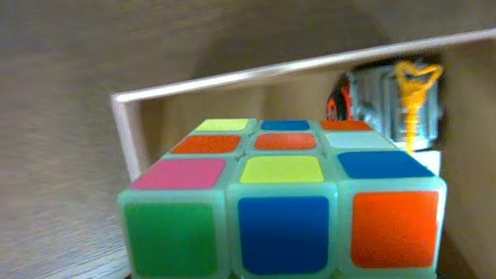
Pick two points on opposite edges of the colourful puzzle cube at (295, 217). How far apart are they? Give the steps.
True size ≈ 2.0 cm
Endpoints: (227, 217), (335, 217)
Apparent size = 335 − 227 = 108 px
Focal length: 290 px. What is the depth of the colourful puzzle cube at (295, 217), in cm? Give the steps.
Depth = focal length × true size ÷ apparent size = 290 × 2.0 ÷ 108 = 5.4 cm
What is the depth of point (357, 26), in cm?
24.0
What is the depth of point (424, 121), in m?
0.17
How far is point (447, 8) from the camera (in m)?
0.25
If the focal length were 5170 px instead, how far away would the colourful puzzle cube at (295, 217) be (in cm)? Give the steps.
Depth = focal length × true size ÷ apparent size = 5170 × 2.0 ÷ 108 = 95.7 cm
